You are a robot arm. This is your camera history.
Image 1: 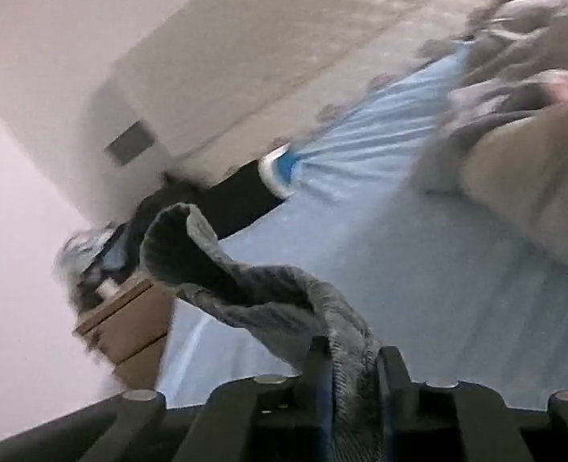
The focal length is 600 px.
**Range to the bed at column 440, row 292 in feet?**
2.7 ft.

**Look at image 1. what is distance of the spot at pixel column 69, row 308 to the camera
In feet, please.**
5.6 ft.

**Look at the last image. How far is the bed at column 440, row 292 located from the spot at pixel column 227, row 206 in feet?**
2.6 ft.

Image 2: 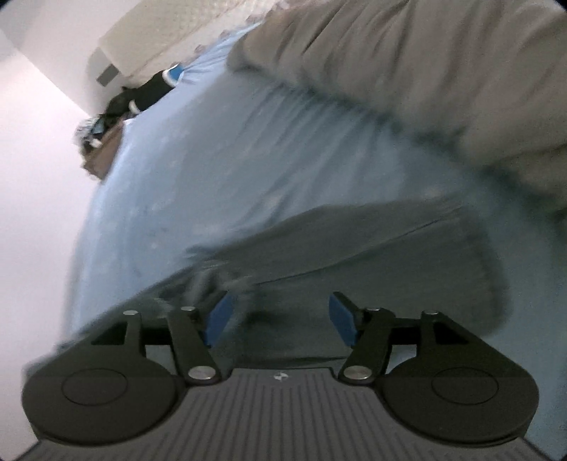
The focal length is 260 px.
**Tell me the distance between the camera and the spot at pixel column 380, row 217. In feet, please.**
1.0 ft.

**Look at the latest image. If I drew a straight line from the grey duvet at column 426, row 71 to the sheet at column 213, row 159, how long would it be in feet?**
1.5 ft.

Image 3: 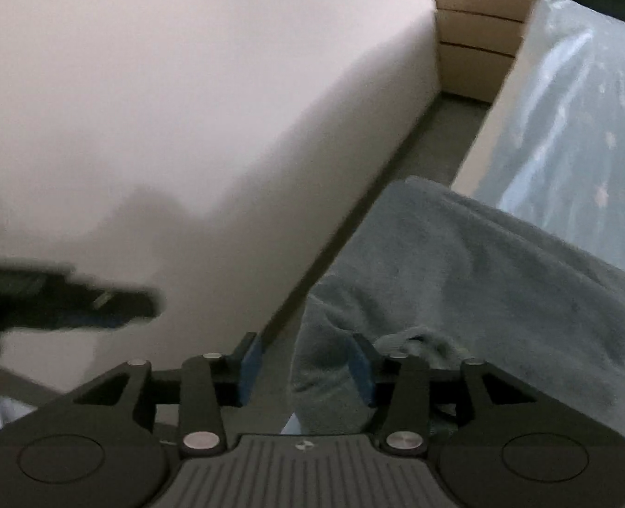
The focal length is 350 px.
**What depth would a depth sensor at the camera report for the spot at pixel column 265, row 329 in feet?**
3.3 ft.

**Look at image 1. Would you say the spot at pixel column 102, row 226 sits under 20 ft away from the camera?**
Yep.

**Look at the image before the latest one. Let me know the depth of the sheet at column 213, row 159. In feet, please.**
1.8 ft.

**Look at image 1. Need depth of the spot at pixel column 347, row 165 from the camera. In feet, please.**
4.5 ft.

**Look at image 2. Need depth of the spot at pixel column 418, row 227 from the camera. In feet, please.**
0.9 ft.

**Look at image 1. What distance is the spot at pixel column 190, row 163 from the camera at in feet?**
5.7 ft.

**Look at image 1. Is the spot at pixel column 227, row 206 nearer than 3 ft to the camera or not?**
Nope.

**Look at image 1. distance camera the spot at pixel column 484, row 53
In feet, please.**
3.8 ft.

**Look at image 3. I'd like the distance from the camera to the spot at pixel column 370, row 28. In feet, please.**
2.7 ft.

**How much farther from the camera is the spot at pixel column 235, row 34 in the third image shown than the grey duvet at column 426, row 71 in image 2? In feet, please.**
1.1 ft.

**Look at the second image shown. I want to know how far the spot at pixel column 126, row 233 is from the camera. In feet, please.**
2.0 ft.

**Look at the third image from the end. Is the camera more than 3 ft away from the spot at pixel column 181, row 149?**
Yep.

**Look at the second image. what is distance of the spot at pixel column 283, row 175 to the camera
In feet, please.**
1.4 ft.

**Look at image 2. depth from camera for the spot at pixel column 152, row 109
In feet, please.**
3.3 ft.

